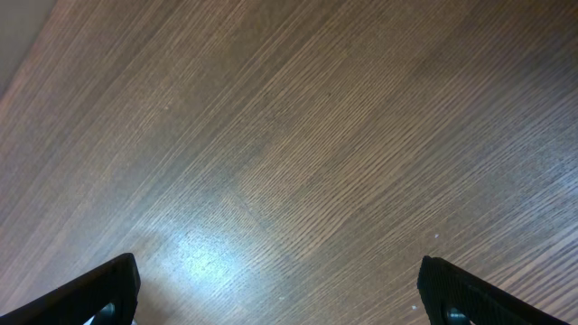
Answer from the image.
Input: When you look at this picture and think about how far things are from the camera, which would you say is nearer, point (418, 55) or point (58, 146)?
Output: Point (418, 55).
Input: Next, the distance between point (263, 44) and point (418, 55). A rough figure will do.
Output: ~14 centimeters.
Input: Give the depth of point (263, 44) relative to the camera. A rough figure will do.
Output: ~27 centimeters.
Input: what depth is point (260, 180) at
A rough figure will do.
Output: ~28 centimeters.
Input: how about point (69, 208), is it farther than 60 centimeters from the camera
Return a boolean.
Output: False
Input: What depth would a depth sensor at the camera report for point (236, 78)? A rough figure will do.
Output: ~28 centimeters.
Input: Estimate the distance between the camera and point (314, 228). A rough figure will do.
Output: ~27 centimeters.
